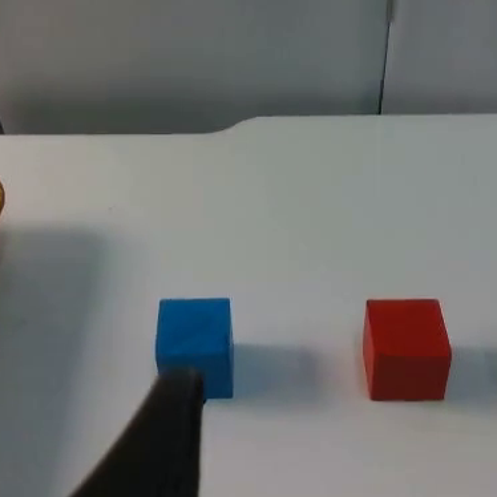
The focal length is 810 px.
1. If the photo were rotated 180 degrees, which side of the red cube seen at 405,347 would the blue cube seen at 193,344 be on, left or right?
Right
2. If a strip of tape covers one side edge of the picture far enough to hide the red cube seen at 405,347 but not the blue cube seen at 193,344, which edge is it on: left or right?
Right
